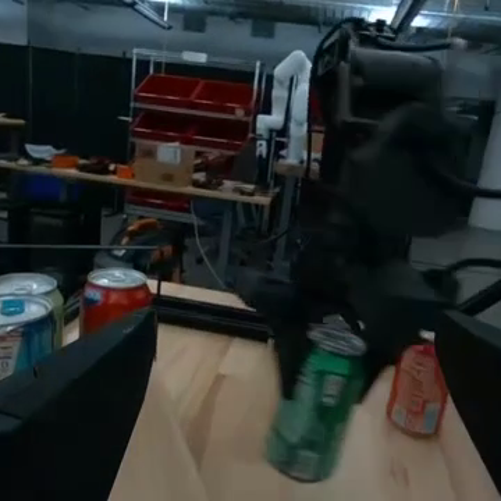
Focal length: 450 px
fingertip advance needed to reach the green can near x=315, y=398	8 in
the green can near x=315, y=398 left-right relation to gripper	right
